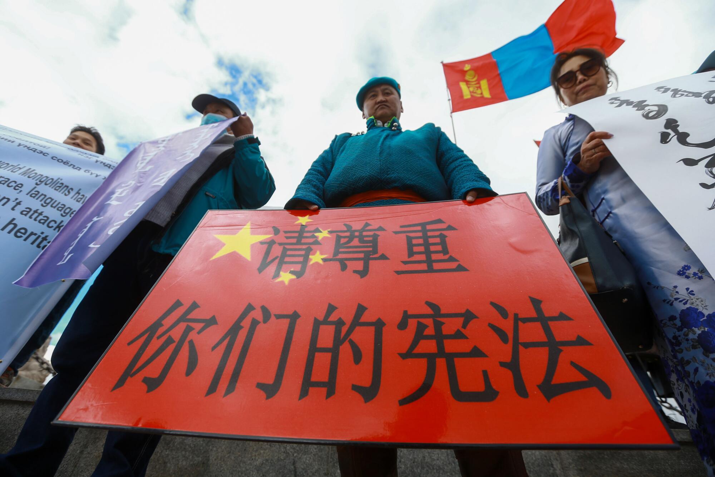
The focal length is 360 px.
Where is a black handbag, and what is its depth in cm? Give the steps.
Position in the image: (604, 274)
Edge pixels: (558, 178), (645, 350)
Apparent size = sqrt((645 - 558)^2 + (350 - 178)^2) = 193 px
True size: about 46.3 cm
Distance from the camera = focal length * true size / apparent size = 360 * 46.3 / 193 = 86.4 cm
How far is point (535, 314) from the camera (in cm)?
67.7
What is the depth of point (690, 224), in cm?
76.4
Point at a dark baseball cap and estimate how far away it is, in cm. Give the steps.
Position in the image: (210, 99)
Edge pixels: (191, 101), (237, 106)
Apparent size = sqrt((237 - 191)^2 + (106 - 101)^2) = 46 px
True size: about 21.8 cm
Distance from the camera = focal length * true size / apparent size = 360 * 21.8 / 46 = 170.6 cm
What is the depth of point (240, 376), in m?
0.651
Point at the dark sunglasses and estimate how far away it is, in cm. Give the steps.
Position in the image: (583, 70)
Edge pixels: (558, 84), (600, 62)
Apparent size = sqrt((600 - 558)^2 + (84 - 62)^2) = 47 px
True size: about 16.6 cm
Distance from the camera = focal length * true size / apparent size = 360 * 16.6 / 47 = 127.1 cm
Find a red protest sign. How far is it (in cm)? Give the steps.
Position in the image: (373, 336)
Edge pixels: (120, 336), (617, 349)
Apparent size = sqrt((617 - 120)^2 + (349 - 336)^2) = 497 px
True size: about 93.8 cm
Distance from the camera = focal length * true size / apparent size = 360 * 93.8 / 497 = 67.9 cm
